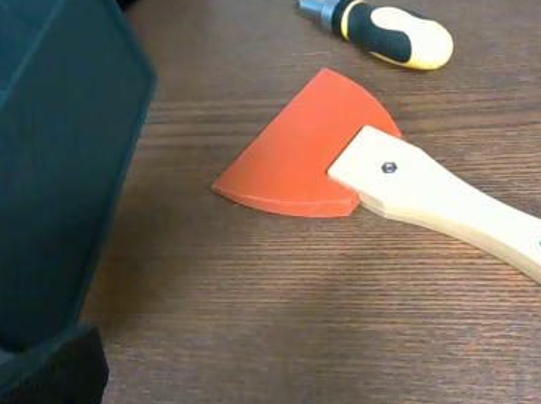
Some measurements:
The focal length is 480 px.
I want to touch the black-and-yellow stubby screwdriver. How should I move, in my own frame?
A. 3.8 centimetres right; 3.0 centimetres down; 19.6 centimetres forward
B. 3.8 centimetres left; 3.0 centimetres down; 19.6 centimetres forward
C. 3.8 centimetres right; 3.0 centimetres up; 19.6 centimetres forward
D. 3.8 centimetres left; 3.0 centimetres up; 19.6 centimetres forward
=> C. 3.8 centimetres right; 3.0 centimetres up; 19.6 centimetres forward
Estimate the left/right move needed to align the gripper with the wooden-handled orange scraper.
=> 0.3 centimetres left
